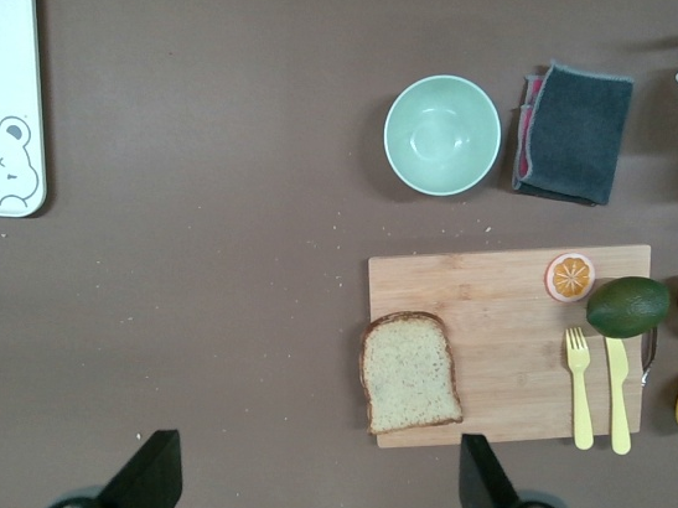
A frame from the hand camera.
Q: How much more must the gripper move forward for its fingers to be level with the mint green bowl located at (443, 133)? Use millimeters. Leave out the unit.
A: 382
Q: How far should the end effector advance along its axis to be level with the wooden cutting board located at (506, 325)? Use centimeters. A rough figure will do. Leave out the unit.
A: 40
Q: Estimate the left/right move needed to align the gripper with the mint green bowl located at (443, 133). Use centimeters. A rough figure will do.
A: right 11
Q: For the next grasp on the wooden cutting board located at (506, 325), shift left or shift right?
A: right
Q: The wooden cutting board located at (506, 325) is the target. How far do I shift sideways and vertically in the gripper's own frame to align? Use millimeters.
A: right 191 / down 51
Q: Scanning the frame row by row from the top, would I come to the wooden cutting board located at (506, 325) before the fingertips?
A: yes
